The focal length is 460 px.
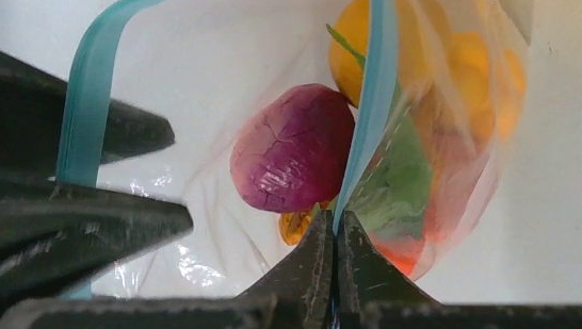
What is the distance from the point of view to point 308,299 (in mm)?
80

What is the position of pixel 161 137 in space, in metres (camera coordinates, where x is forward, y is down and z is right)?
(0.191, -0.011, -0.052)

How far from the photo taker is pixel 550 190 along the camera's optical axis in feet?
1.009

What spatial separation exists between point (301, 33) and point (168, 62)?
13.0cm

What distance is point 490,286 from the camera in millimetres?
325

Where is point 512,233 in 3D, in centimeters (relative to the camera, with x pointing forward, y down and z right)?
(31.8, 5.1, 16.1)

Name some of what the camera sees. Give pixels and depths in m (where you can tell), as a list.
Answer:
- yellow fruit (360, 38)
- purple onion (293, 149): 0.223 m
- zipper (368, 72)

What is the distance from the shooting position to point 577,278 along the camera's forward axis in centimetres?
30.2

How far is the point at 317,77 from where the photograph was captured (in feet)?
1.228

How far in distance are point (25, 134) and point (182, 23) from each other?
0.887 feet

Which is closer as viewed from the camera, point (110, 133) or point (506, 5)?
point (110, 133)

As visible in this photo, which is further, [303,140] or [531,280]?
[531,280]

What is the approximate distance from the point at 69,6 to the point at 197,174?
21.0 centimetres

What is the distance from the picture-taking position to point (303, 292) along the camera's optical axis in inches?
3.29

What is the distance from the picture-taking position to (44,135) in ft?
0.588

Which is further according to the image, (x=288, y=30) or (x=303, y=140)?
(x=288, y=30)

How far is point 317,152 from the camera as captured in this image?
0.728 ft

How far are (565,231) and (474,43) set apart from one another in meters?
0.165
